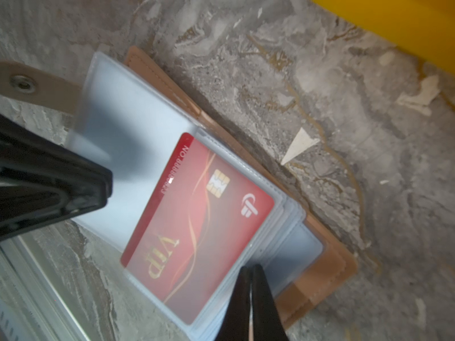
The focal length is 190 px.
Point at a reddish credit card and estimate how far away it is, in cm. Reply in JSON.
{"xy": [208, 209], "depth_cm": 9.2}
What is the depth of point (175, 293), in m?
0.104
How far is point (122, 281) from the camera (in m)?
0.146
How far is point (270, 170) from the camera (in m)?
0.097
